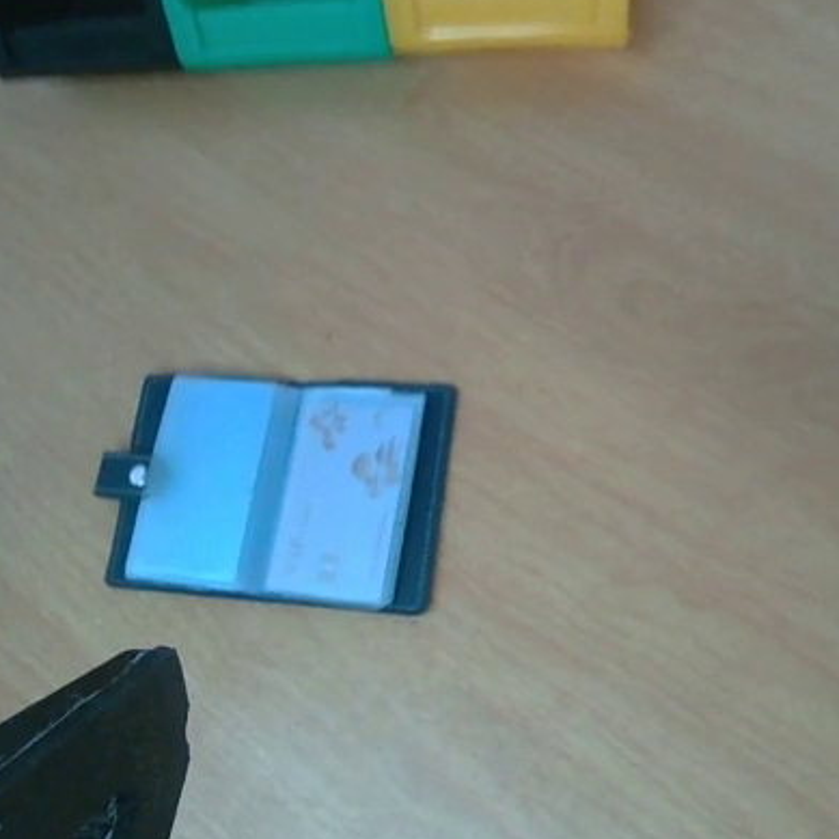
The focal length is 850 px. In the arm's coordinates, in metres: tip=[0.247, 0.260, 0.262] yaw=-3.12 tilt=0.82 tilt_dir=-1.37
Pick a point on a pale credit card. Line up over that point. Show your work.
Pale credit card: pixel (348, 482)
Spot straight below the gripper: (663, 705)
Offset right in the picture ≈ -0.133 m
Offset up in the picture ≈ 0.094 m
Picture right, in the arm's axes = (cos(yaw), sin(yaw)) = (cos(-3.12), sin(-3.12)) = (-1.000, -0.022)
Picture up, in the arm's axes = (-sin(yaw), cos(yaw)) = (0.022, -1.000)
Move = offset right × picture right + offset up × picture up = -0.133 × (-1.000, -0.022) + 0.094 × (0.022, -1.000) = (0.135, -0.091) m
Target = tip + move = (0.247, 0.260) + (0.135, -0.091) = (0.382, 0.169) m
Distance to move = √(0.135² + (-0.091)²) = 0.163 m
Already lined up (within 0.02 m)? 0.163 ≥ 0.02, so no
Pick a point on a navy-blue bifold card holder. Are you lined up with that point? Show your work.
Navy-blue bifold card holder: pixel (262, 488)
Spot straight below the gripper: (663, 705)
Offset right in the picture ≈ -0.174 m
Offset up in the picture ≈ 0.093 m
Picture right, in the arm's axes = (cos(yaw), sin(yaw)) = (cos(-3.12), sin(-3.12)) = (-1.000, -0.022)
Picture up, in the arm's axes = (-sin(yaw), cos(yaw)) = (0.022, -1.000)
Move = offset right × picture right + offset up × picture up = -0.174 × (-1.000, -0.022) + 0.093 × (0.022, -1.000) = (0.176, -0.089) m
Target = tip + move = (0.247, 0.260) + (0.176, -0.089) = (0.423, 0.171) m
Distance to move = √(0.176² + (-0.089)²) = 0.197 m
Lined up (within 0.02 m)? 0.197 ≥ 0.02, so no
